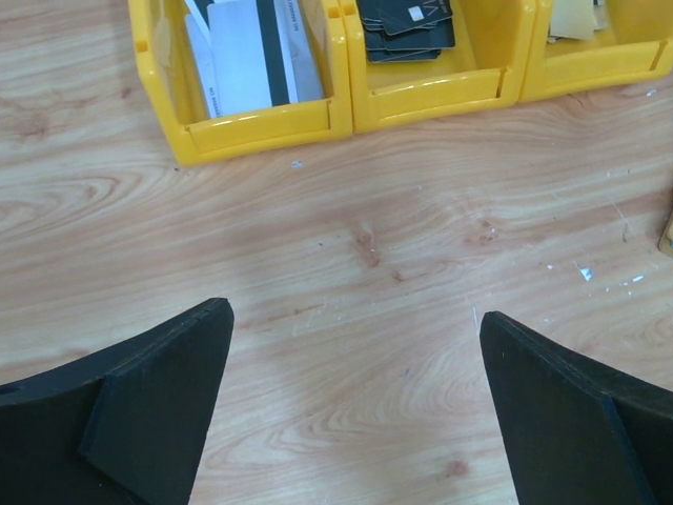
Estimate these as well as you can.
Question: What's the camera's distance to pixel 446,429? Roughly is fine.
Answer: I'd say 12 inches.

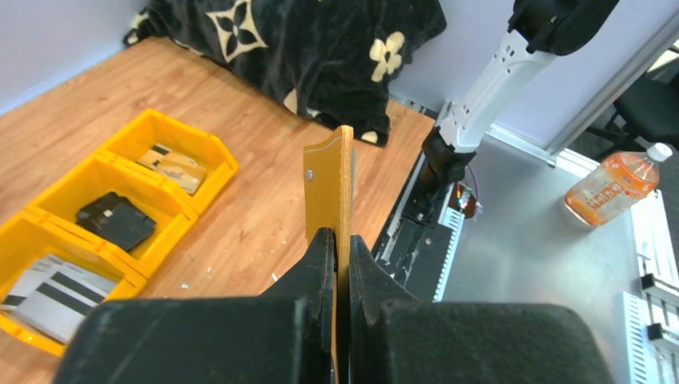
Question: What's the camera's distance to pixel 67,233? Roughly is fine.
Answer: I'd say 18 inches.

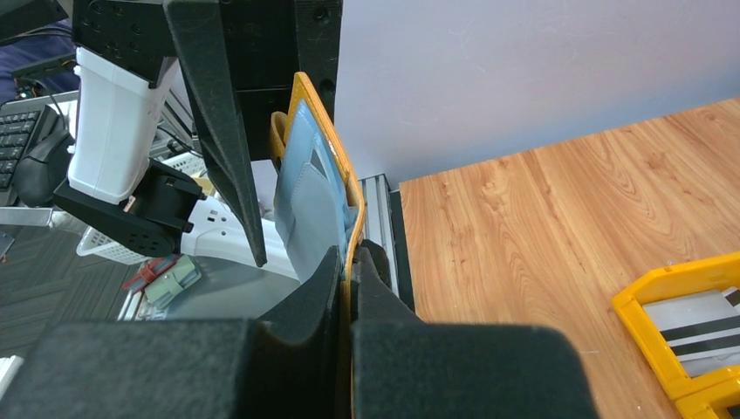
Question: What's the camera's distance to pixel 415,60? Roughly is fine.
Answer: I'd say 25 inches.

